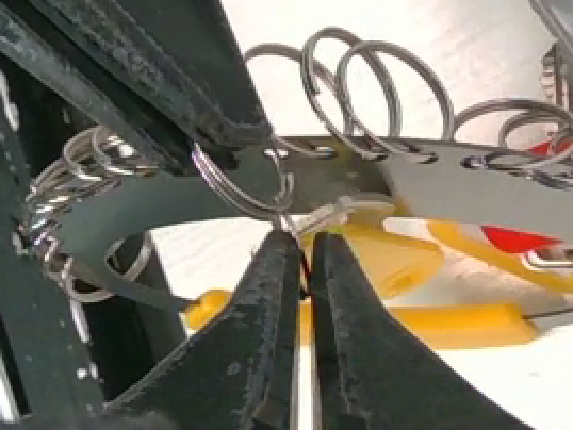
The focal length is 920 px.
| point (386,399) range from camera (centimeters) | 8 |
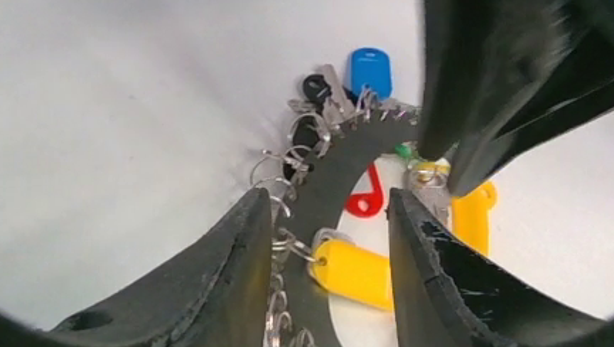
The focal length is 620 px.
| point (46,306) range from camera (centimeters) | 22 |
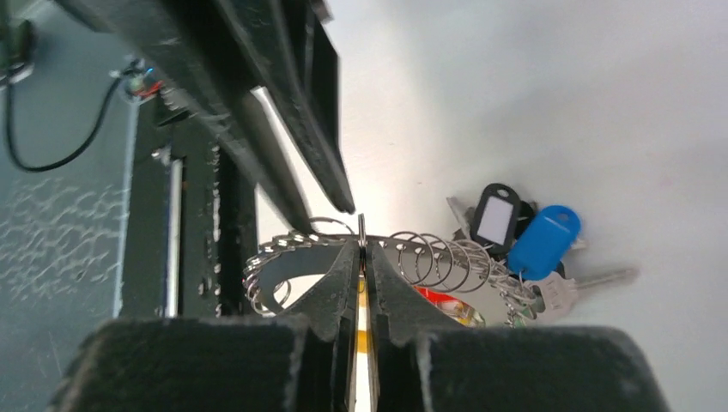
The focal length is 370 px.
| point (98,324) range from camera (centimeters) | 34 |
